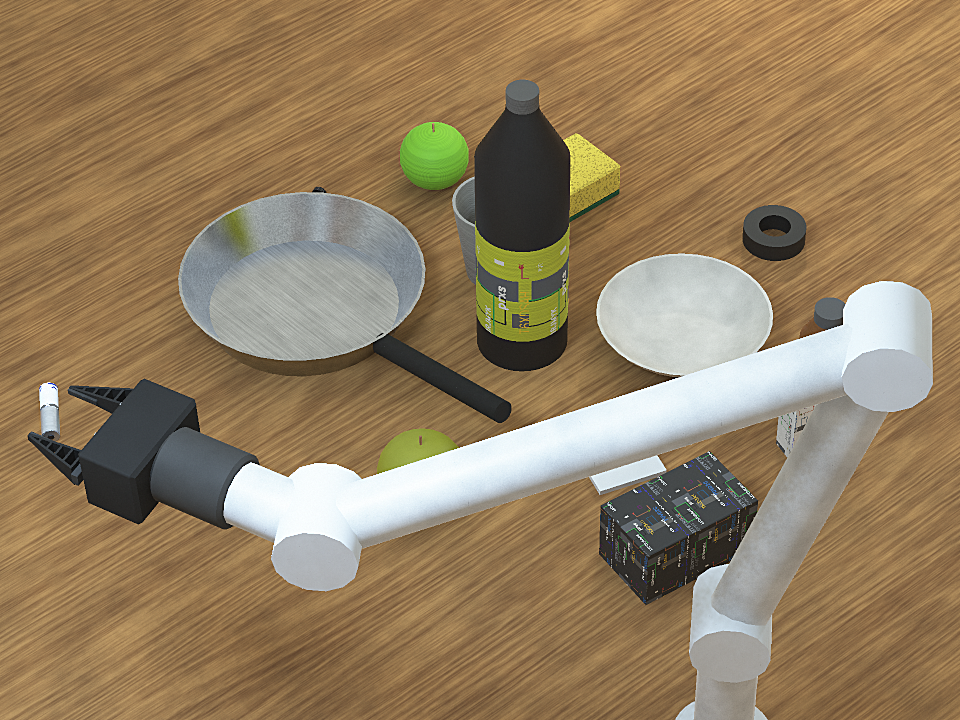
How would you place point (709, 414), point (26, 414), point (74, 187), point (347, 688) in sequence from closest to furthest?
point (709, 414) < point (347, 688) < point (26, 414) < point (74, 187)

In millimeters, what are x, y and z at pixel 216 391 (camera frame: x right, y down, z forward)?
(-251, 30, 2729)

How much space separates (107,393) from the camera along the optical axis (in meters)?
2.202

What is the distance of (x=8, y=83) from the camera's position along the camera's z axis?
10.043 ft

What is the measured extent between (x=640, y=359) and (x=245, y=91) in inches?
22.94

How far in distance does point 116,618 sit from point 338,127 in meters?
0.692

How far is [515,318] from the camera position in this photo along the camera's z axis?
269.5cm

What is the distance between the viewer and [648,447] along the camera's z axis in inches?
81.23

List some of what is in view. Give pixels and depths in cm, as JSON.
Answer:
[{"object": "battery", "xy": [49, 411], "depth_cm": 219.0}, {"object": "bottle", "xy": [522, 236], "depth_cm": 262.1}]

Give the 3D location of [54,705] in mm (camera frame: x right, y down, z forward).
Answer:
(-366, 297, 2460)

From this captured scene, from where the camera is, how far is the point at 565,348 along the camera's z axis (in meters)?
2.765

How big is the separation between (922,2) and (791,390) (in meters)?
1.207

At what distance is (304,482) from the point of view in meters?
2.107

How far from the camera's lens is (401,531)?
209.3 centimetres

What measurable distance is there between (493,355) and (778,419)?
28.6cm

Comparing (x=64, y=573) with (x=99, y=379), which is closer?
(x=64, y=573)

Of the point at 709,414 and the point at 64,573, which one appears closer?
the point at 709,414

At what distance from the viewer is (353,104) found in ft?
9.943
